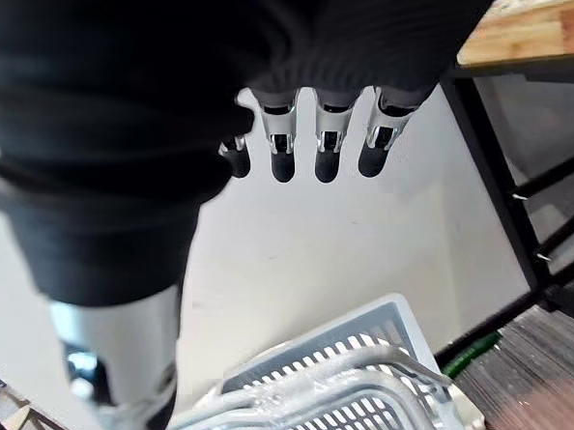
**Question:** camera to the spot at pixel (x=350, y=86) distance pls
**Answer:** 0.083 metres

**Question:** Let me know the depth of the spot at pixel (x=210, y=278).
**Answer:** 0.495 metres

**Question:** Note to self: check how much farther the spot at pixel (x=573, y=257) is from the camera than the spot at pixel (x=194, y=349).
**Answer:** 0.173 metres

